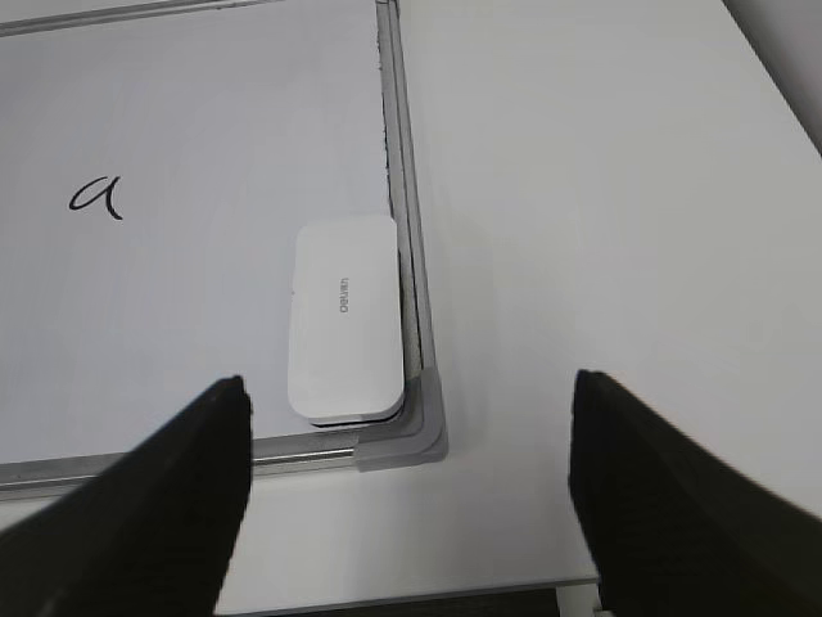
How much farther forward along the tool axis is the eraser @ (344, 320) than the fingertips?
20.6 centimetres
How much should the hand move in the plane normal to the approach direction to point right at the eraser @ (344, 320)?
3.1 centimetres to the left; 8.7 centimetres down
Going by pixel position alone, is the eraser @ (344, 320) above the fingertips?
yes
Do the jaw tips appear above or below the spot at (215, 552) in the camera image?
above
